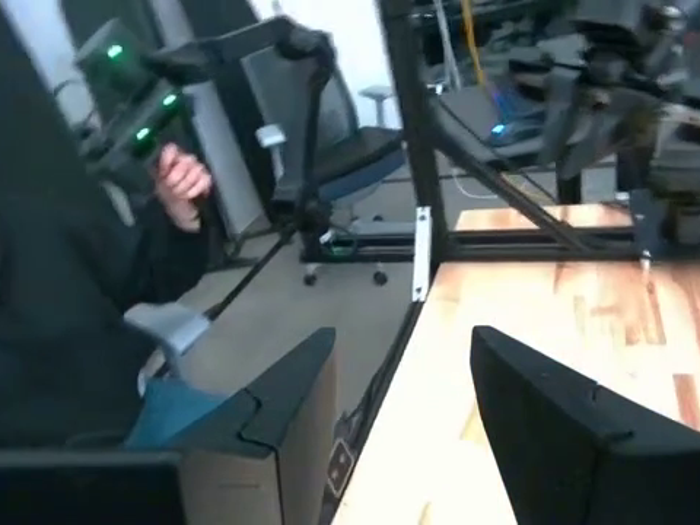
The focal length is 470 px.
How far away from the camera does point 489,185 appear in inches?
30.13

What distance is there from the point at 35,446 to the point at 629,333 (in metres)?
0.824

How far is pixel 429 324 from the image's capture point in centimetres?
72.6

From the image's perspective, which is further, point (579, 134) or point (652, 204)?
point (652, 204)

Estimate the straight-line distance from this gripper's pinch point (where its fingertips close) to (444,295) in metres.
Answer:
0.688

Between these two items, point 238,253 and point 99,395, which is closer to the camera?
point 99,395

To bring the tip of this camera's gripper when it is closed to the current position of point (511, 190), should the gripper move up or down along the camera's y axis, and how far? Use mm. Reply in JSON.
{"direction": "up", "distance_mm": 135}

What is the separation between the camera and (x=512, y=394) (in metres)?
0.082

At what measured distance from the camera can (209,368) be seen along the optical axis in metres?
2.370

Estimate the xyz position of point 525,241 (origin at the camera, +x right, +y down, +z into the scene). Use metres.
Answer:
(0.310, -0.037, 0.828)

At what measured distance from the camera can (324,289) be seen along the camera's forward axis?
8.859ft

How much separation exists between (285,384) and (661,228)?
31.70 inches

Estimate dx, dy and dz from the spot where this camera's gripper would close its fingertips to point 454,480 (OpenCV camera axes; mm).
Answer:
(94, 207, 379)

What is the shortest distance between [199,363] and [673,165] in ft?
7.416

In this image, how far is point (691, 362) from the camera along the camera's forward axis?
1.747 ft

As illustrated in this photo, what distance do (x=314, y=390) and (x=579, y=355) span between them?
1.971 ft

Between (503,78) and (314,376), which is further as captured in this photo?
(503,78)

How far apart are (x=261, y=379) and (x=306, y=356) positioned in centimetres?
1.4

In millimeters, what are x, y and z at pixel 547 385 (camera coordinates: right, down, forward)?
(31, 19, 73)

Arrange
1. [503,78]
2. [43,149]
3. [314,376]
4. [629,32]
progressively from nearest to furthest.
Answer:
[314,376] < [629,32] < [503,78] < [43,149]

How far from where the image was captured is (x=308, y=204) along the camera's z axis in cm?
91.5

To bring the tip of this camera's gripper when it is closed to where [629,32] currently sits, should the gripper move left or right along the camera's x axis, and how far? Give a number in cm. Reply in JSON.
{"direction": "right", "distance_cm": 18.8}

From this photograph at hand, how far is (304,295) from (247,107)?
4.392 feet

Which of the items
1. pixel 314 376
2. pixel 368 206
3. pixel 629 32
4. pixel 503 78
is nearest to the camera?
pixel 314 376

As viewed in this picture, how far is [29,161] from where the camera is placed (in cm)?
169.3

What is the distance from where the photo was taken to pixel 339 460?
511 millimetres

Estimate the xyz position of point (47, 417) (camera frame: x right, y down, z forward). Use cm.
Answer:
(-43.4, 22.3, 68.9)
